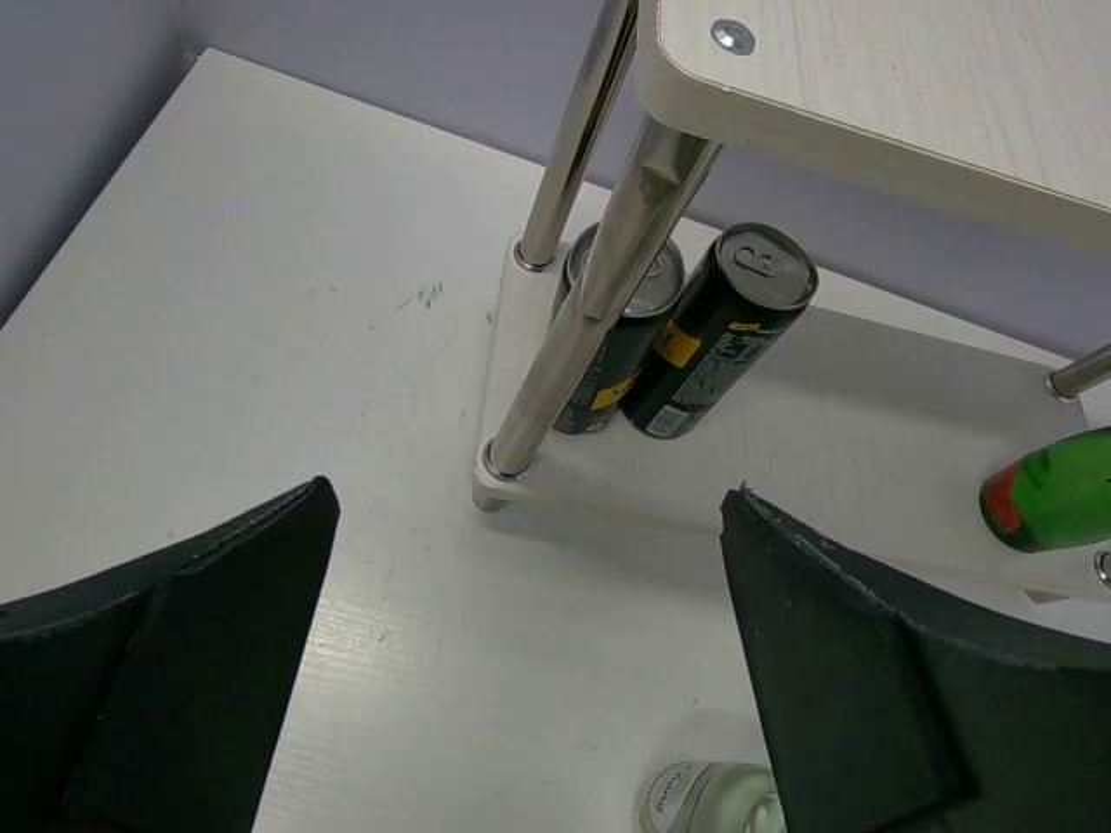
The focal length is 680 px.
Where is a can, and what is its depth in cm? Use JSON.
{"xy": [754, 282], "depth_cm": 32.7}
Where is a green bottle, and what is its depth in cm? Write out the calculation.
Location: (1047, 502)
Edges: (1042, 450), (1056, 548)
Span in pixels = sqrt((1056 - 1042)^2 + (548 - 450)^2) = 99 px
Physical span ≈ 6.8 cm
Distance = focal length * physical span / span in pixels = 680 * 6.8 / 99 = 46.7 cm
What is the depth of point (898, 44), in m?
0.190
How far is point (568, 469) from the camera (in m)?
0.419
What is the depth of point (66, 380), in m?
0.427
